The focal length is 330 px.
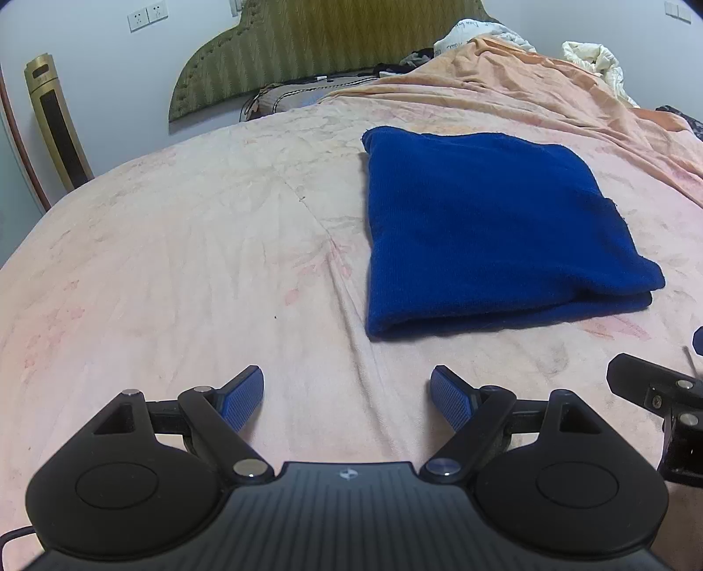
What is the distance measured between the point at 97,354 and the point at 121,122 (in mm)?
1387

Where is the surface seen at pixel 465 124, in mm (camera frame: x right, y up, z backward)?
(181, 254, -431)

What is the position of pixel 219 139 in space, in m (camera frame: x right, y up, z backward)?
(-0.248, 0.294, -0.551)

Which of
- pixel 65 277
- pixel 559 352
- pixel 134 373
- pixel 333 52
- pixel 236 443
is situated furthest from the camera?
pixel 333 52

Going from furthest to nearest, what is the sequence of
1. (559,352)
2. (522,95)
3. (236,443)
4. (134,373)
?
(522,95), (134,373), (559,352), (236,443)

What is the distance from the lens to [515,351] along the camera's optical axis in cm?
16.3

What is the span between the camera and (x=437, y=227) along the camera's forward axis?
0.22 meters

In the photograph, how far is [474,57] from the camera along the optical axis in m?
0.61

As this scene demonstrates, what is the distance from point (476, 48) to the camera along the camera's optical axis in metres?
0.61

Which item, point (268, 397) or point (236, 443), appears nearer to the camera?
point (236, 443)

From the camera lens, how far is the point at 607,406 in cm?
12.6

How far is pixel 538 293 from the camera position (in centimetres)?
16.8

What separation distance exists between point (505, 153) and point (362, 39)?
1.44 m

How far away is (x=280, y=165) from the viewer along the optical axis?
390mm

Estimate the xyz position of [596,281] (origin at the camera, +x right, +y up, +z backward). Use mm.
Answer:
(156, 6, -163)

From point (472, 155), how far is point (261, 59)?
1.32m

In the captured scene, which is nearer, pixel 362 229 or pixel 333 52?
pixel 362 229

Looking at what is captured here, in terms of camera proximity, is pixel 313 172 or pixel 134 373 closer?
pixel 134 373

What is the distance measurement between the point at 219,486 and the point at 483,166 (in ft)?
0.97

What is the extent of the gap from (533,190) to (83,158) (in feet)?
4.66

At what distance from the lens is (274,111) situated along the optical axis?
3.231 ft

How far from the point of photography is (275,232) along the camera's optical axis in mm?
278

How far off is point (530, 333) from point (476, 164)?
168 millimetres
